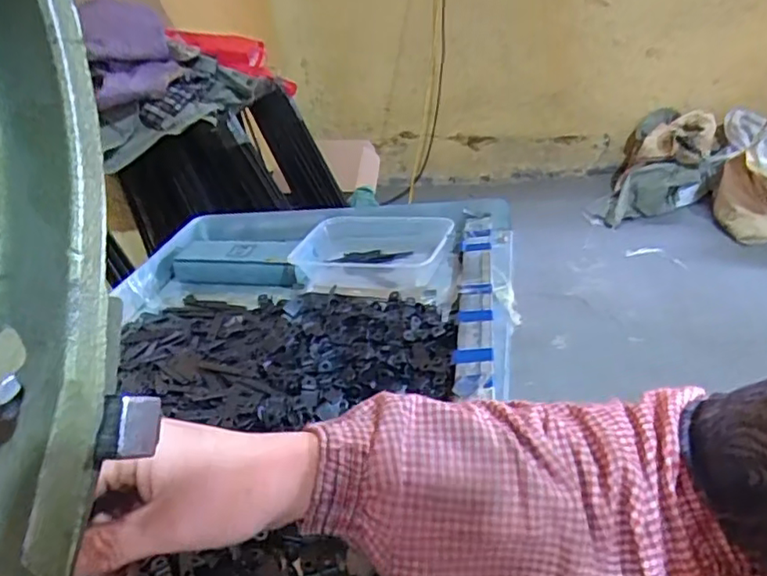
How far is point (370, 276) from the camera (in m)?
0.652
